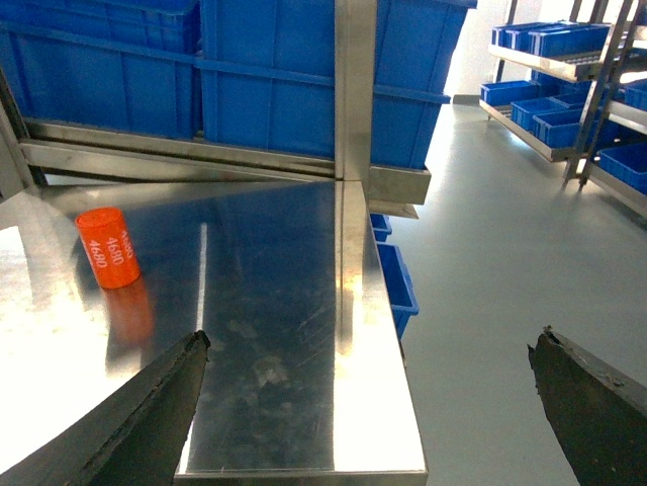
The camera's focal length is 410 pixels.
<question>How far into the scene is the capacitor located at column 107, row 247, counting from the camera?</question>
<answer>44.6 cm</answer>
